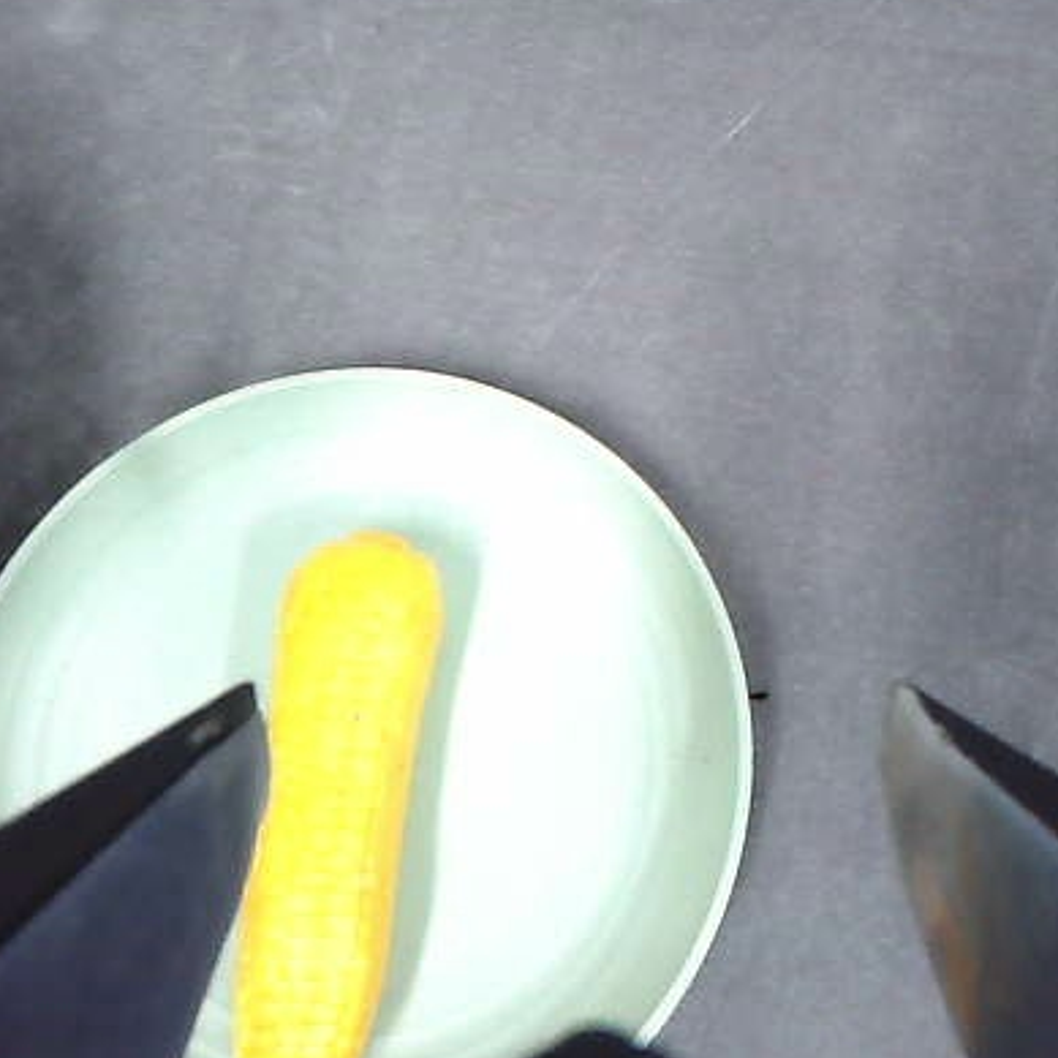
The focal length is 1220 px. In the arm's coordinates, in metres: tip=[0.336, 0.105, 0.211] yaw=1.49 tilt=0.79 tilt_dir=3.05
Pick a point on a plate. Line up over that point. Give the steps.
Plate: at (580, 621)
Spot straight below the gripper: (556, 892)
Gap right in the image: about 0.004 m
Gap up in the image: about 0.069 m
Image right, in the arm's axes = (cos(yaw), sin(yaw)) = (cos(1.49), sin(1.49)) = (0.081, 0.997)
Image up, in the arm's axes = (-sin(yaw), cos(yaw)) = (-0.997, 0.081)
Move = gap right * image right + gap up * image up = 0.004 * (0.081, 0.997) + 0.069 * (-0.997, 0.081) = (-0.068, 0.010) m
New position = tip + move = (0.336, 0.105) + (-0.068, 0.010) = (0.268, 0.115) m
Length of the move = sqrt((-0.068)^2 + 0.010^2) = 0.069 m
Lined up before the move (within 0.02 m)? 0.069 >= 0.02, so no
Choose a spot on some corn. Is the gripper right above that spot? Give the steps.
Corn: at (338, 806)
Spot straight below the gripper: (556, 892)
Gap right in the image: about -0.051 m
Gap up in the image: about 0.014 m
Image right, in the arm's axes = (cos(yaw), sin(yaw)) = (cos(1.49), sin(1.49)) = (0.081, 0.997)
Image up, in the arm's axes = (-sin(yaw), cos(yaw)) = (-0.997, 0.081)
Move = gap right * image right + gap up * image up = -0.051 * (0.081, 0.997) + 0.014 * (-0.997, 0.081) = (-0.018, -0.050) m
New position = tip + move = (0.336, 0.105) + (-0.018, -0.050) = (0.318, 0.055) m
Length of the move = sqrt((-0.018)^2 + (-0.050)^2) = 0.053 m
Lined up (within 0.02 m)? 0.053 >= 0.02, so no
